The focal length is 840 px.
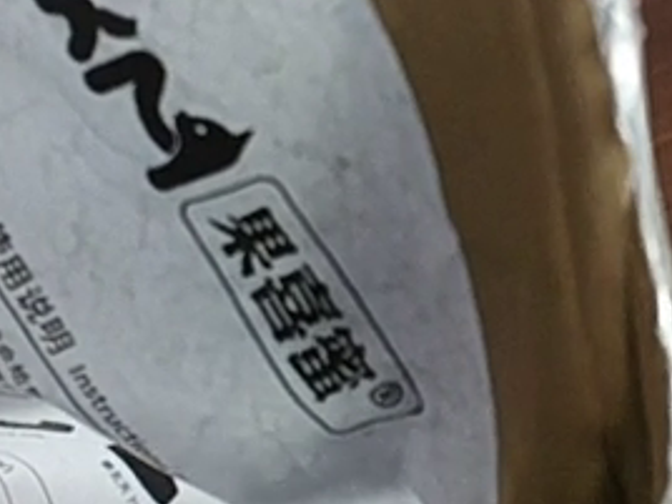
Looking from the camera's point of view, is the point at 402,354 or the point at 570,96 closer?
the point at 570,96

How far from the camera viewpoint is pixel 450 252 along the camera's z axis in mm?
87

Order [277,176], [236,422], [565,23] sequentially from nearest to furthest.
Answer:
[565,23], [277,176], [236,422]

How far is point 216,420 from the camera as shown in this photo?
11.3cm

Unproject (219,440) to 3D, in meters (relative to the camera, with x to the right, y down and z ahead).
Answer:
(-0.016, 0.026, 0.114)

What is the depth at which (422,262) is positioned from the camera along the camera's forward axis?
9.0 centimetres

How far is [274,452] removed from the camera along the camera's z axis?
115 mm

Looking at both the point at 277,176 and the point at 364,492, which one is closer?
the point at 277,176

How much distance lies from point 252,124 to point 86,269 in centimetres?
3.2

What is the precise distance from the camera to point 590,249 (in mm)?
74

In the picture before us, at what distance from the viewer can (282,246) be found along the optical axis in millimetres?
97

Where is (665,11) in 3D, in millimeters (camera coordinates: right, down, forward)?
(181, -135, 432)

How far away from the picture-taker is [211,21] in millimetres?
85

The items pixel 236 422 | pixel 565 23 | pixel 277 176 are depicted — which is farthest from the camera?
pixel 236 422

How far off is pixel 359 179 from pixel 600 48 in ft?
0.101

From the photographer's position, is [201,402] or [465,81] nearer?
[465,81]

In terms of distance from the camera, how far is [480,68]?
74mm

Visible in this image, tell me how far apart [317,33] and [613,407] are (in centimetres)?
4.7

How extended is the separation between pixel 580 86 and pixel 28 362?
0.084m

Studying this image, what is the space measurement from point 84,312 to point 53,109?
0.027 metres

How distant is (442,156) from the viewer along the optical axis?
82 millimetres

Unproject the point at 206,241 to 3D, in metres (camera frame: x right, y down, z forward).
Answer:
(-0.015, -0.001, 0.100)
